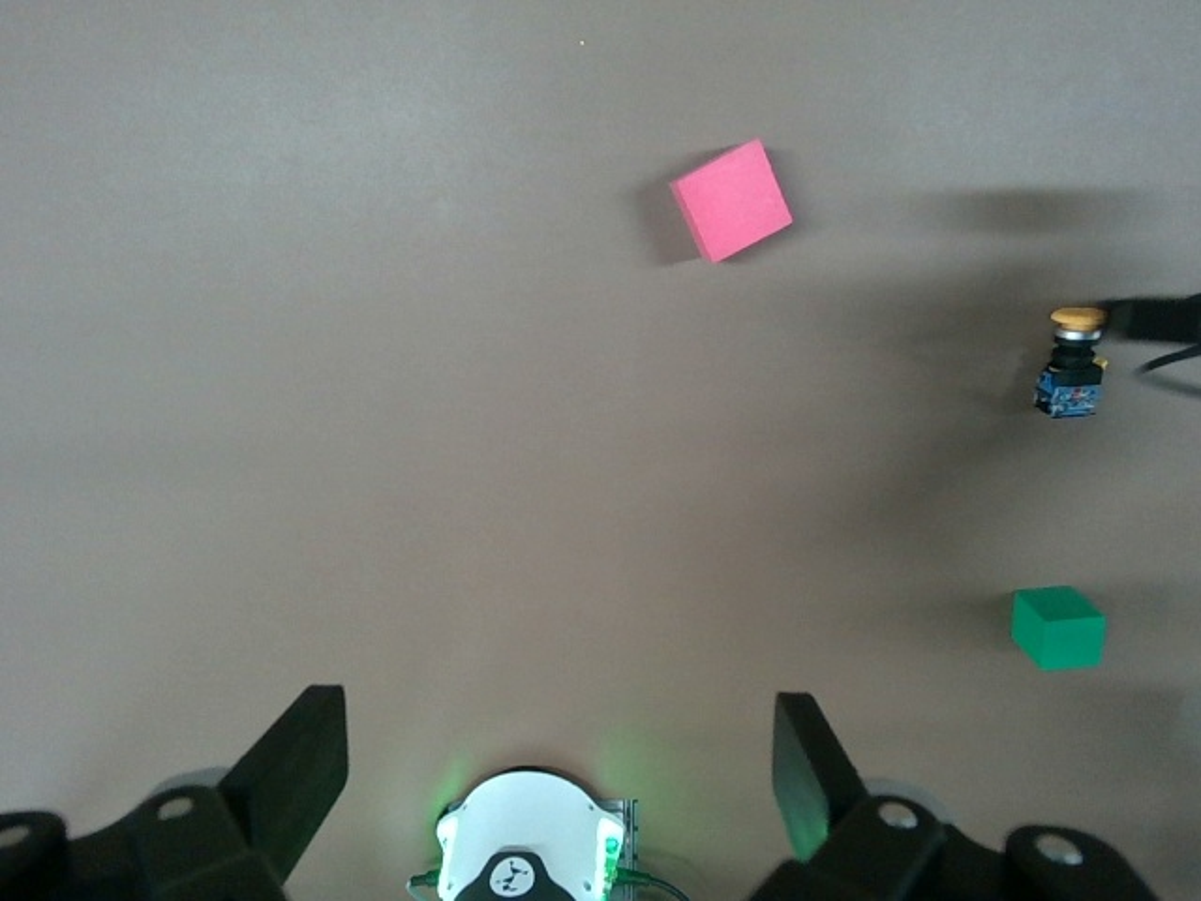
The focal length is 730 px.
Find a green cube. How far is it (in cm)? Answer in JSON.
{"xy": [1057, 624], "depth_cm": 60.0}
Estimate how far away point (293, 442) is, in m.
0.605
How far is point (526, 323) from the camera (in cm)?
56.9
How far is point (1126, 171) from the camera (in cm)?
52.5
